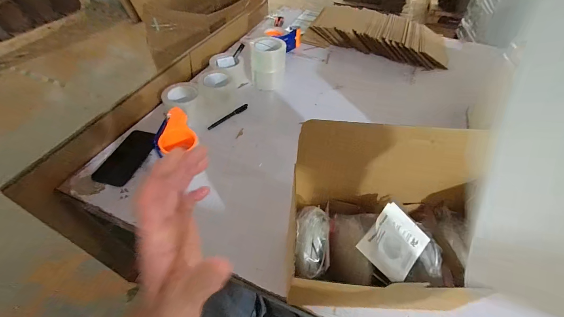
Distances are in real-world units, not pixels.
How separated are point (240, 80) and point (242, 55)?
0.260 ft

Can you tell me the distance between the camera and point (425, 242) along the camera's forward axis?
333mm

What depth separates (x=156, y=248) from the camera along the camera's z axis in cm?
18.8

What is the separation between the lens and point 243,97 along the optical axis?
82.7 centimetres

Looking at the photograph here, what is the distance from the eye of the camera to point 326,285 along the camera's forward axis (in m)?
0.317

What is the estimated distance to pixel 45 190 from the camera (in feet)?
1.648

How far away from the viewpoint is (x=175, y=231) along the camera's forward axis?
21.5cm

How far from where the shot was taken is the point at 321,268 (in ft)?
1.092

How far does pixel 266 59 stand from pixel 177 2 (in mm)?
1344

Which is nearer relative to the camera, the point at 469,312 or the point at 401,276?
the point at 401,276

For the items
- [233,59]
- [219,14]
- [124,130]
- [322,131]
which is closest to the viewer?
[322,131]

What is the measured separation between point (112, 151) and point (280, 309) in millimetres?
586

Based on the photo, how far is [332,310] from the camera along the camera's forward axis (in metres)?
0.399

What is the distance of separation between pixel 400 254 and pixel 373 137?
15.5 centimetres

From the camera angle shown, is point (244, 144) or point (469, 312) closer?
point (469, 312)

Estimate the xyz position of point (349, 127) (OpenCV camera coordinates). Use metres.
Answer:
(0.080, -0.037, 0.296)

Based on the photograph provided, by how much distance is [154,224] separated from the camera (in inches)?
7.37

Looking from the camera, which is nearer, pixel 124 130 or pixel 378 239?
pixel 378 239

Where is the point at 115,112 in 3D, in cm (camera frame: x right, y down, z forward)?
(-39.0, -10.9, 58.8)

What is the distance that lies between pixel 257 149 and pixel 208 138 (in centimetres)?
12.9

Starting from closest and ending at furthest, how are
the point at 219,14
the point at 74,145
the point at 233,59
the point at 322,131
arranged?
the point at 322,131
the point at 74,145
the point at 233,59
the point at 219,14

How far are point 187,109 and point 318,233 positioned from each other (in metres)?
0.503

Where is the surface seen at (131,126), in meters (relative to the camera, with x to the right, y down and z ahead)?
(-0.387, -0.083, 0.643)
